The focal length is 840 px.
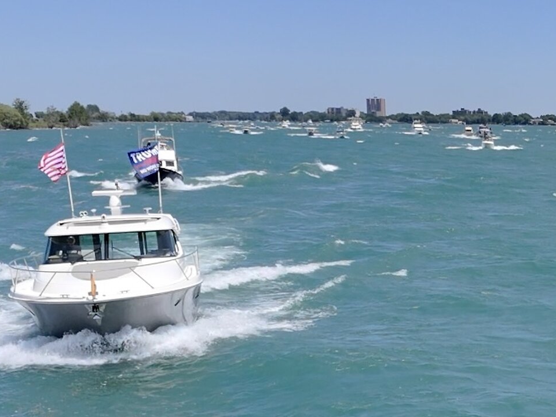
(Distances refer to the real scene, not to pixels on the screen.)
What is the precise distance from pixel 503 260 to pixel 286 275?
915 centimetres

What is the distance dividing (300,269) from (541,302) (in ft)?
30.2

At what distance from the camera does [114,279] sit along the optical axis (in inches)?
822

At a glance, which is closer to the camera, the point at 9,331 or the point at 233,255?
the point at 9,331

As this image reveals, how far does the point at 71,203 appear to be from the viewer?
2395 cm

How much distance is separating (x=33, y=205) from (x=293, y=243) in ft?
71.6

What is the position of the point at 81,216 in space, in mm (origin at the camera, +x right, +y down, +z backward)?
(-5365, 214, -23335)

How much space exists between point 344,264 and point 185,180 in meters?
39.2

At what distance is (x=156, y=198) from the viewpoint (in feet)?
187

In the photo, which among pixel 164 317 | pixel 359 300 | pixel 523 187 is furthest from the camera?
pixel 523 187

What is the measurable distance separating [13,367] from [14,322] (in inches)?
162

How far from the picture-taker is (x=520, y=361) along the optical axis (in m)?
20.6

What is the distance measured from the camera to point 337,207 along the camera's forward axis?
168ft

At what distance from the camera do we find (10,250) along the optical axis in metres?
35.9

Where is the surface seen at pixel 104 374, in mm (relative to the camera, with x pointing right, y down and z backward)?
(-3979, 3811, -19540)

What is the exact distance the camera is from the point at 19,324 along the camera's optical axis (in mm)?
24213

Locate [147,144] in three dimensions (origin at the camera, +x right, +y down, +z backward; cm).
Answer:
(-1070, -525, -6963)

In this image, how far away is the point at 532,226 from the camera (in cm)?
4306

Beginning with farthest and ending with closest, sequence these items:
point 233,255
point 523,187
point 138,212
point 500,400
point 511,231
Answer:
point 523,187 > point 138,212 > point 511,231 > point 233,255 > point 500,400

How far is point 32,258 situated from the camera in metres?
32.1

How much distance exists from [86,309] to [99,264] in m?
1.87

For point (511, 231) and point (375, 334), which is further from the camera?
point (511, 231)

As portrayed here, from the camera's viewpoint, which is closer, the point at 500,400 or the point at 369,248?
the point at 500,400
